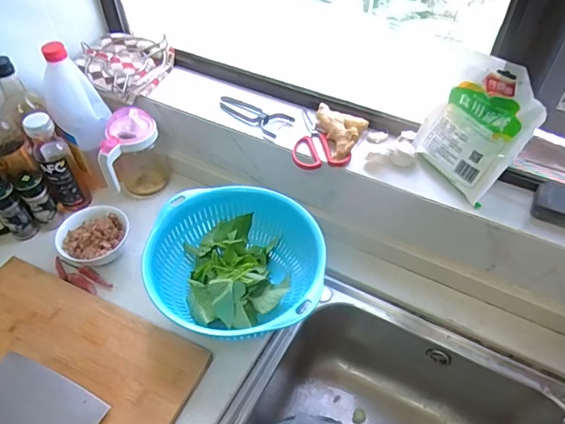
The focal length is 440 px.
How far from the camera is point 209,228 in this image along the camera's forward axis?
0.72 meters

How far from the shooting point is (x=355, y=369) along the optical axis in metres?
0.82

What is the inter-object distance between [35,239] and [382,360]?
644 mm

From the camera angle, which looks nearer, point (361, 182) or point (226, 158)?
point (361, 182)

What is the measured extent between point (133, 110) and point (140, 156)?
0.299ft

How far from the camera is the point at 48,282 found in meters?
0.69

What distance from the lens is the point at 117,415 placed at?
55.0 cm

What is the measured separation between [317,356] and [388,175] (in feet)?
1.10

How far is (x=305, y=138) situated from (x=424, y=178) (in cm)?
19.4

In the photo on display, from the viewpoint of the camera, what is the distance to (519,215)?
605 mm

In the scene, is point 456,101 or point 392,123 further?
point 392,123

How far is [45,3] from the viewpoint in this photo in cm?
78.9

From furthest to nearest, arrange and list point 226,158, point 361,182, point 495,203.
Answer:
1. point 226,158
2. point 361,182
3. point 495,203

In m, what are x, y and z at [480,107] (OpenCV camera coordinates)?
(0.265, -0.140, 0.595)

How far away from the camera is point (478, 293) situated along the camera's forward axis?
67.6cm

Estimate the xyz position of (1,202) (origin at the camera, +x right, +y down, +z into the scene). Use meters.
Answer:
(-0.447, -0.016, 0.706)

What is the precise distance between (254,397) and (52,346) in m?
0.29

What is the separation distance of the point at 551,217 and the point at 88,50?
832mm

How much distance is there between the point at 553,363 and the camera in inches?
24.42

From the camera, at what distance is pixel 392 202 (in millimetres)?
693

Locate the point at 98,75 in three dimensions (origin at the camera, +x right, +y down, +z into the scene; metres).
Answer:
(-0.338, -0.251, 0.817)

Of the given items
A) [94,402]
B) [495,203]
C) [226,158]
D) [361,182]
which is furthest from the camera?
[226,158]
